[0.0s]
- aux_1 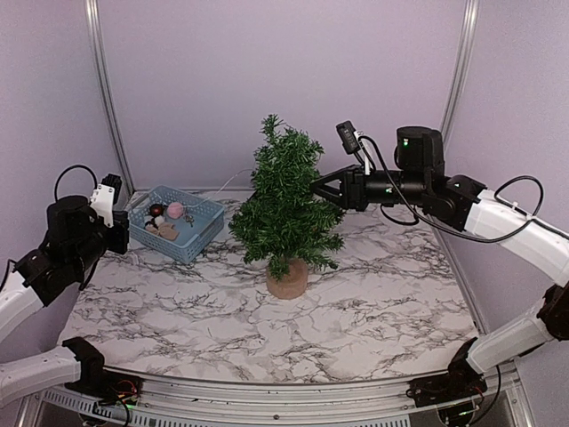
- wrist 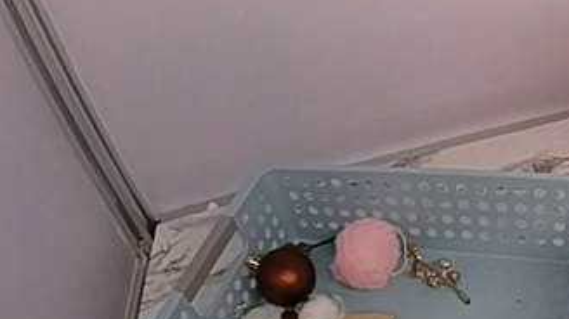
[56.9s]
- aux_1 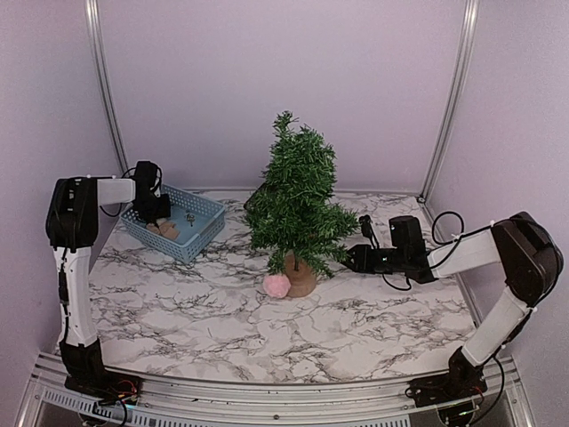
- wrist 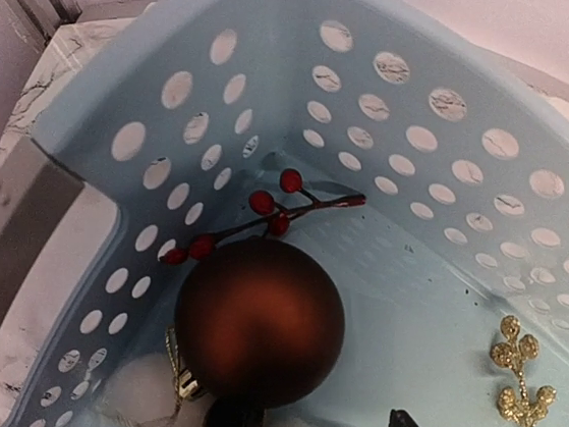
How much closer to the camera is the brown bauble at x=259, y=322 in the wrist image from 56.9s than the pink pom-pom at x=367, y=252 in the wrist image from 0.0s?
0.362 m.
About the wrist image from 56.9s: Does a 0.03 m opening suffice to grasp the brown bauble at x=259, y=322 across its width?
No.
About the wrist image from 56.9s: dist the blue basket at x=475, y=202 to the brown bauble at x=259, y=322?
0.069 m.
